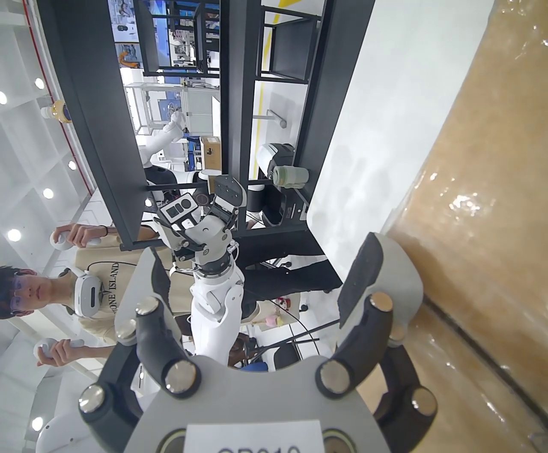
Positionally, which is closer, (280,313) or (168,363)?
(168,363)

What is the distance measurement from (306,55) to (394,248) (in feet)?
5.238

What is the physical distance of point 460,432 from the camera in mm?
78

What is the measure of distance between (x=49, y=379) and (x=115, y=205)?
415.7cm

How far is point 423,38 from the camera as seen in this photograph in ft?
0.704

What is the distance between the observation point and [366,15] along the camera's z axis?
1.702 feet

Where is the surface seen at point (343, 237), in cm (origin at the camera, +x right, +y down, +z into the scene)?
(14.4, 2.3, 39.9)

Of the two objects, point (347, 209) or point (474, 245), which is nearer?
point (474, 245)

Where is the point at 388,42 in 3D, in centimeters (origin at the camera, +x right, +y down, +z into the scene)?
(16.3, -25.0, 25.7)

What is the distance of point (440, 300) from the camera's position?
0.084 m

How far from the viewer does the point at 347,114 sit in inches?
13.91

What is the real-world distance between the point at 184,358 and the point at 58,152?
5447mm

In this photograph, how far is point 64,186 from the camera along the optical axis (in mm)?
3754

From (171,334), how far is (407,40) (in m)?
0.375

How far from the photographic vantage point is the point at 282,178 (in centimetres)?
82.8

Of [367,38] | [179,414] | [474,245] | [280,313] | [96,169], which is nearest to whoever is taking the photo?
[179,414]

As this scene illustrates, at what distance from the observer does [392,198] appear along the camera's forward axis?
29.1cm

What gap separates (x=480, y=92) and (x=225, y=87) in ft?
2.174

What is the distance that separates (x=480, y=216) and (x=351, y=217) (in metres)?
0.316

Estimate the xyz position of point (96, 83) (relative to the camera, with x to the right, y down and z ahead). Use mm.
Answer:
(-371, -307, 410)

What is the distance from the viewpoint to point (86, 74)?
1.225 ft

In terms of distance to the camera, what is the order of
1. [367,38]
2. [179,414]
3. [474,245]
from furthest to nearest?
[367,38]
[474,245]
[179,414]

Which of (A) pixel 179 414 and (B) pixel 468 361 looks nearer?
(A) pixel 179 414
